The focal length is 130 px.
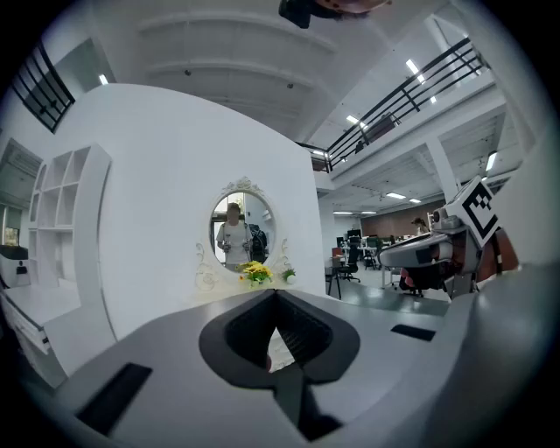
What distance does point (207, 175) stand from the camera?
0.842 metres

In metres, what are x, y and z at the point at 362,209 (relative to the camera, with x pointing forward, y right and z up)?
(5.612, 3.985, 0.663)

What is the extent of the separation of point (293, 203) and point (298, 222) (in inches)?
6.50

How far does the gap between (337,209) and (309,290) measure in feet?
16.362

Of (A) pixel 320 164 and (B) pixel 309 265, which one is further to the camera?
(A) pixel 320 164

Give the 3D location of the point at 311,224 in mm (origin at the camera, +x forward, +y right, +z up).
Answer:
(1126, 292, -8)

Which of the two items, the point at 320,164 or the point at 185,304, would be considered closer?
the point at 185,304

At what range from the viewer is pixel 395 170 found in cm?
243.2

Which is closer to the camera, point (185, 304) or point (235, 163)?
point (185, 304)

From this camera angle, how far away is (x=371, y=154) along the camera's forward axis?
88.09 inches

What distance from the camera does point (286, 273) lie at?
2.967 ft

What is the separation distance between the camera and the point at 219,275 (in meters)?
0.771

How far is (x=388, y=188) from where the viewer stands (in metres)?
3.665

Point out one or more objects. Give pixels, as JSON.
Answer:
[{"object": "mirror", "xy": [243, 232]}]

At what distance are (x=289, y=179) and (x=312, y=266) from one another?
0.764 meters

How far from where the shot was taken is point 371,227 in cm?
600.6

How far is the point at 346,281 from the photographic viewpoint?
3.392 m

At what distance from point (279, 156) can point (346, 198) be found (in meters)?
4.205
